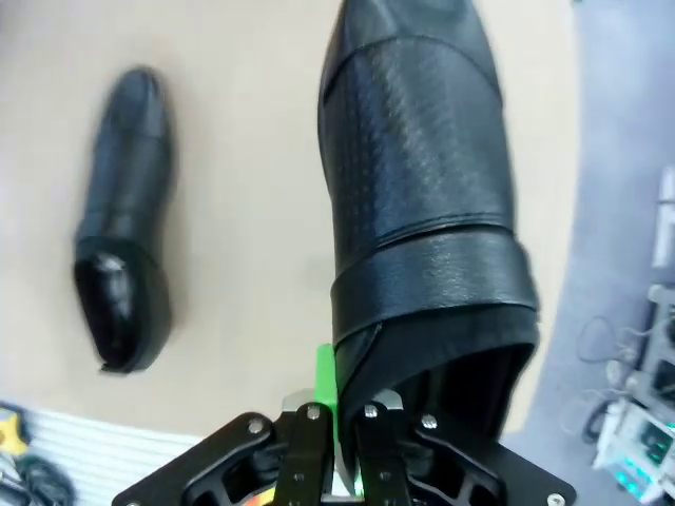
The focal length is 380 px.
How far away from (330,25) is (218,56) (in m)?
0.108

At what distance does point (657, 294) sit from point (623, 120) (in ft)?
2.892

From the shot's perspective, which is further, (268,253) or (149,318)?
(268,253)

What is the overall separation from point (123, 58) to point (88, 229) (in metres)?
0.180

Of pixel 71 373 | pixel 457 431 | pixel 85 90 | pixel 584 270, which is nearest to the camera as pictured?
pixel 457 431

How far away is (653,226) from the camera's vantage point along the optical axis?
4.654ft

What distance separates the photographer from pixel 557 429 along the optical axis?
156.8 cm

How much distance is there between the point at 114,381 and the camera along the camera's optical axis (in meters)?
0.364

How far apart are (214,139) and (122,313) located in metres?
0.173

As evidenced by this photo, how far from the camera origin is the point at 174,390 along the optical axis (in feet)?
1.228

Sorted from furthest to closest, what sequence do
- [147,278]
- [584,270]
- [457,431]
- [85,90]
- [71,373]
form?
[584,270] → [71,373] → [85,90] → [147,278] → [457,431]

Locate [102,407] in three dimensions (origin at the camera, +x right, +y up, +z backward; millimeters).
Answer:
(-277, -173, -369)

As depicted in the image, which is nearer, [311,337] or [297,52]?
[297,52]

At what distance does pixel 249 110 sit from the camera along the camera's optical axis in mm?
324

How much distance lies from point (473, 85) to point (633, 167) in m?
1.816

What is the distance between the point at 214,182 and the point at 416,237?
27.3cm

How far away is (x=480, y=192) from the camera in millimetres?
111

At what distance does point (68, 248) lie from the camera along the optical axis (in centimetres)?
32.8

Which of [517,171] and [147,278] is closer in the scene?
[147,278]

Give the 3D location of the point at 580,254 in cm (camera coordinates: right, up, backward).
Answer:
(101.6, 2.4, -138.8)

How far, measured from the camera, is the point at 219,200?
0.340 m

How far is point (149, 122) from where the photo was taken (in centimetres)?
27.9

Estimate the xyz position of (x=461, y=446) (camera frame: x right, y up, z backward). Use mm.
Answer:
(31, -47, -86)
